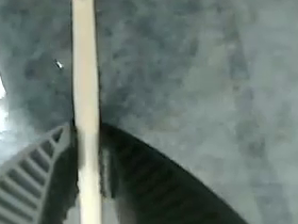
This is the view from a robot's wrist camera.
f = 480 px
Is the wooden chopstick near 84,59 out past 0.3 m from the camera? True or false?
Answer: false
